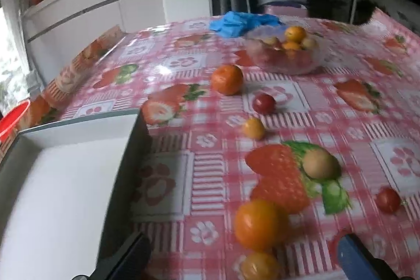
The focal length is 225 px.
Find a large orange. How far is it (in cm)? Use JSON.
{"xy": [259, 224], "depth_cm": 13.0}
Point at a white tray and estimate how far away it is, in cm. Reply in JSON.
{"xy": [58, 183], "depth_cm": 18.3}
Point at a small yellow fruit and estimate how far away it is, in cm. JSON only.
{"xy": [259, 269], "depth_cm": 12.6}
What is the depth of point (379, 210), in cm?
16.5
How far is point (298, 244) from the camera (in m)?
0.15
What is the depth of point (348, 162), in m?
0.20
